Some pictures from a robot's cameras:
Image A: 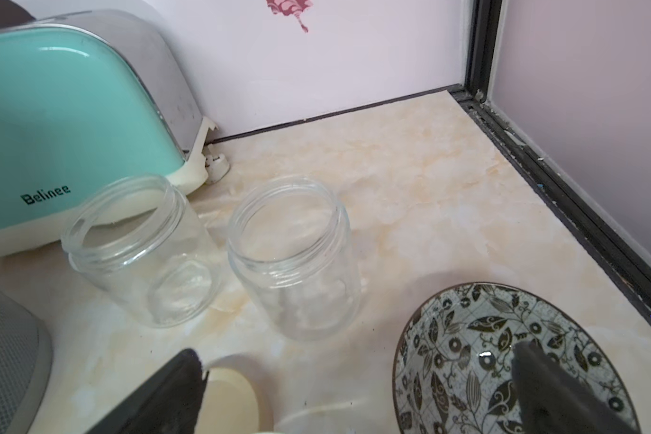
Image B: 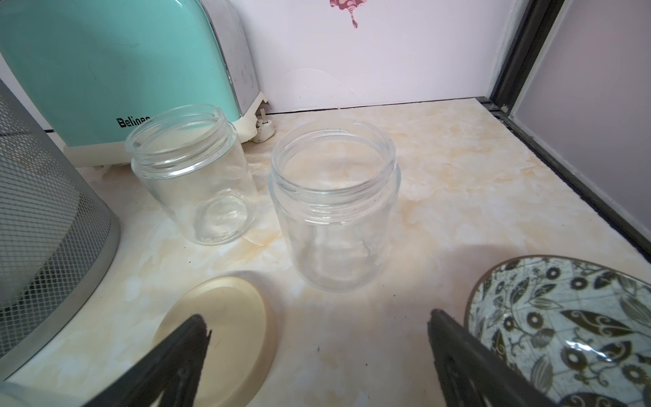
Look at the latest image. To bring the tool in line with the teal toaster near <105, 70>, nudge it left.
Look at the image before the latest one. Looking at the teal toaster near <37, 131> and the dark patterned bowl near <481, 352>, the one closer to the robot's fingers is the dark patterned bowl.
